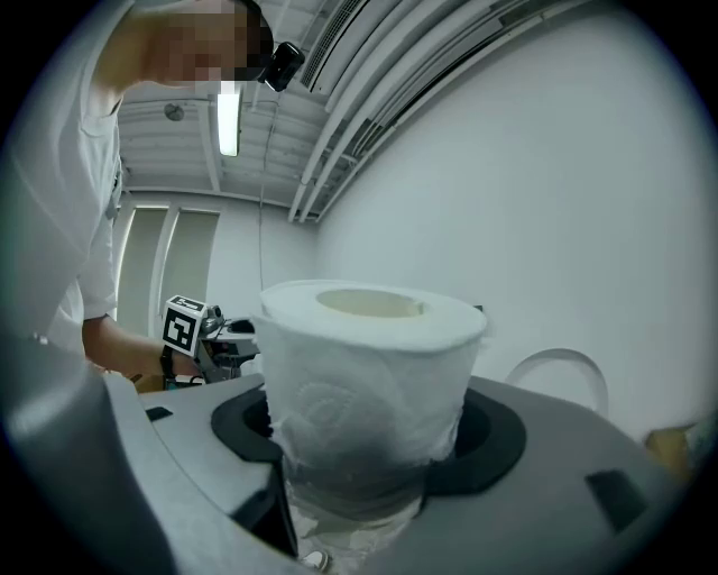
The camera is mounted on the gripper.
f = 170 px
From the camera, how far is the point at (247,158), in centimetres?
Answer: That's 174.3 centimetres.
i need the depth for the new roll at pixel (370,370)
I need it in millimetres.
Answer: The camera is 52 millimetres from the new roll at pixel (370,370).
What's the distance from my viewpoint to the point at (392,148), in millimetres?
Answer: Estimated at 1249 millimetres.
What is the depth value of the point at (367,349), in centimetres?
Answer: About 5.2 centimetres.
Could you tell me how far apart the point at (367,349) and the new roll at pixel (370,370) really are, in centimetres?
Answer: Roughly 0.7 centimetres in a straight line.
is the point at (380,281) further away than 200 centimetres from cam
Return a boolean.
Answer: false
